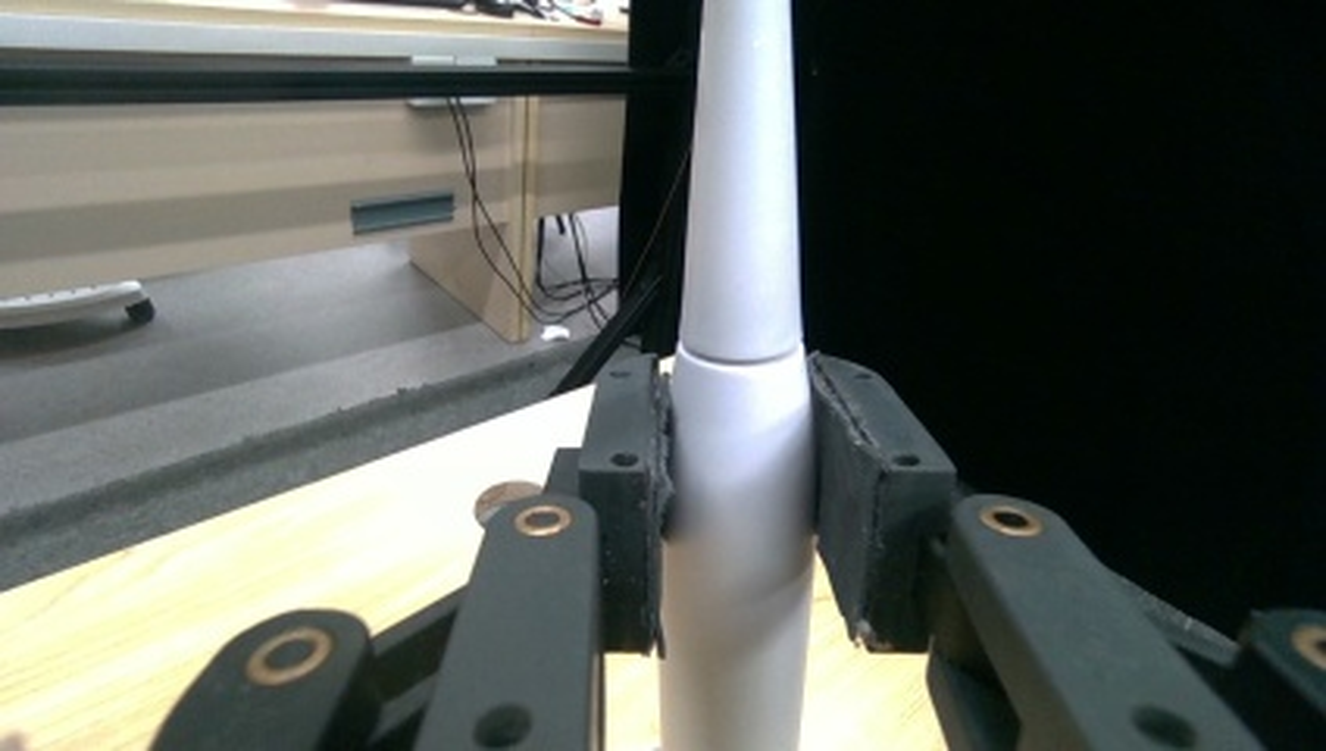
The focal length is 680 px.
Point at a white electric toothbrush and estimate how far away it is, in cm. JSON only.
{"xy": [739, 552], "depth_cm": 9.4}
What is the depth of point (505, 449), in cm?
45.6
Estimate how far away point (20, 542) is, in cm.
104.0
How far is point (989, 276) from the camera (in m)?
0.833
